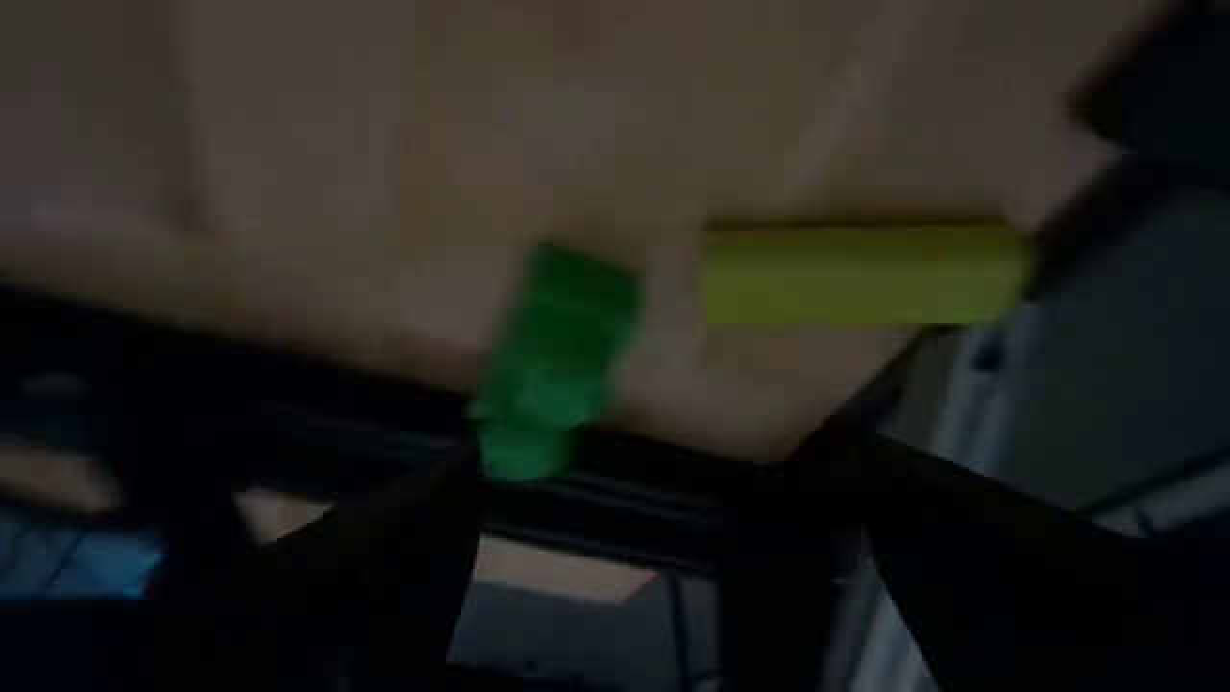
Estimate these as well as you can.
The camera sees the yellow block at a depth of one hundred fifty-four millimetres.
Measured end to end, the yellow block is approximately seventy-seven millimetres.
